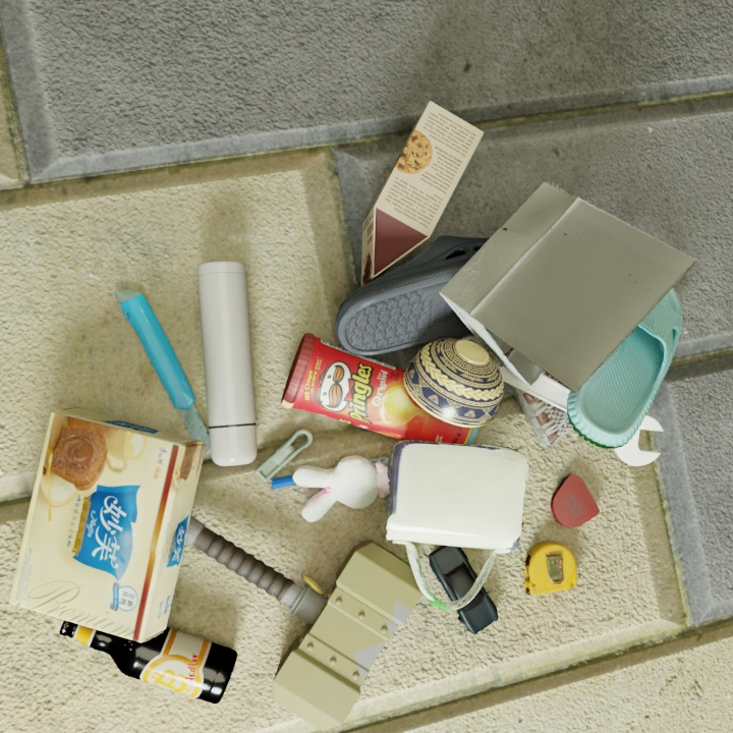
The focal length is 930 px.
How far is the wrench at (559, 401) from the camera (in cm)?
109.9
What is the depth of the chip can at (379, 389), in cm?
105.7
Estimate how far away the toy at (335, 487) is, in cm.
105.8
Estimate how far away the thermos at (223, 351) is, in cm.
103.4
